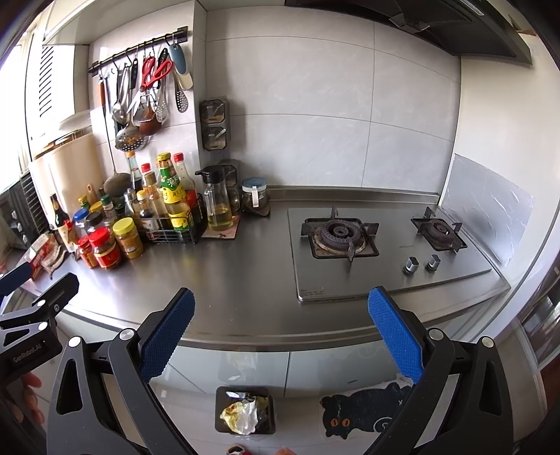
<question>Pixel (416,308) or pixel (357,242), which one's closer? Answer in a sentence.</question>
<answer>In the comparison between pixel (357,242) and pixel (416,308), the closer to the camera is pixel (416,308).</answer>
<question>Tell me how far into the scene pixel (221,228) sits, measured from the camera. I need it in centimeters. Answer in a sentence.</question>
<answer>The z-distance from the camera to pixel (221,228) is 65.9 cm.</answer>
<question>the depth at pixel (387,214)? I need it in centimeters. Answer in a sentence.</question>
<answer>From the lens, pixel (387,214) is about 75.2 cm away.</answer>
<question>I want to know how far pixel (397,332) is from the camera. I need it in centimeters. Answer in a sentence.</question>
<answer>Seen from the camera, pixel (397,332) lies at a depth of 7.3 cm.</answer>
